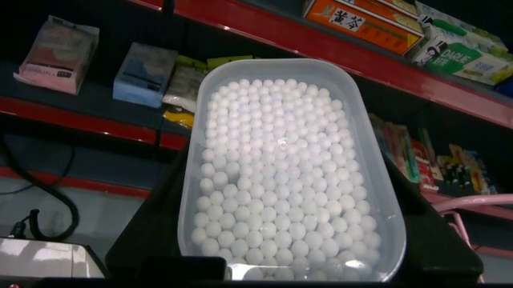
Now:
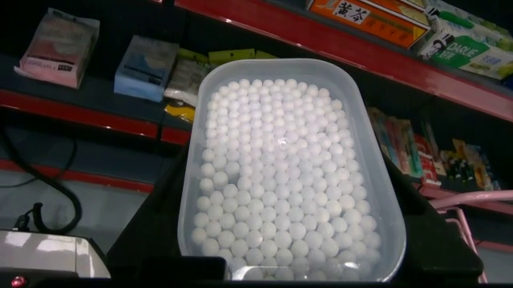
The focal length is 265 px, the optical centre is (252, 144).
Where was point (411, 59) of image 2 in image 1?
[406, 66]
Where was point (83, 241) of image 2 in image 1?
[80, 248]
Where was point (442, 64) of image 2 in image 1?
[437, 70]
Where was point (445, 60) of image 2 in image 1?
[439, 66]
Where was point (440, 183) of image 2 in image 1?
[437, 188]
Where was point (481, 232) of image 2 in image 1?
[478, 237]
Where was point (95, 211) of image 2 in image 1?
[93, 218]
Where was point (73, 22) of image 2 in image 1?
[73, 30]
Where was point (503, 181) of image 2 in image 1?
[500, 185]
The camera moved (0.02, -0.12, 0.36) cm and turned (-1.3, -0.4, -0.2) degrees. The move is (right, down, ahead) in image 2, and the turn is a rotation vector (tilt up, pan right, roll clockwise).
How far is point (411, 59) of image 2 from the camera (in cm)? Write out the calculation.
In image 1: (406, 66)
Lens distortion: small
Corrected for the turn = (406, 66) rotated by (1.3, 0.4, 0.2) degrees = (410, 60)
Parallax in x = 410 - 411 = -1 px, too small to triangulate
Depth: about 42.2 cm
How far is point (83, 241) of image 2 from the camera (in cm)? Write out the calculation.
In image 1: (80, 248)
Lens distortion: small
Corrected for the turn = (80, 248) rotated by (1.3, 0.4, 0.2) degrees = (84, 240)
Parallax in x = 84 - 83 = 1 px, too small to triangulate
Depth: about 76.3 cm
